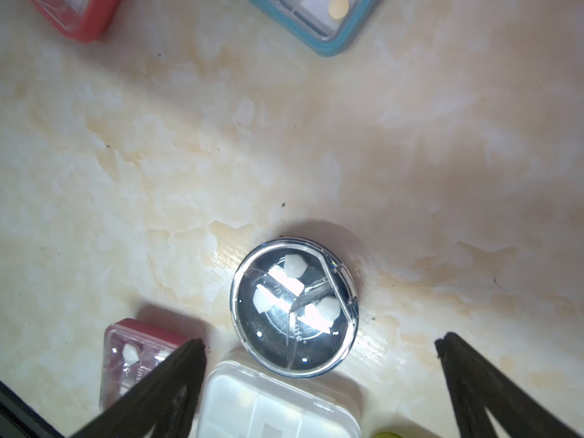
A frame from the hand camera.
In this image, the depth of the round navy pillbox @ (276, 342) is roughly 14.8cm.
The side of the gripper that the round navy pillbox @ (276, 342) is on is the left.
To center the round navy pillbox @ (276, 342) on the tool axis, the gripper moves 2.9cm to the left and 4.3cm down.
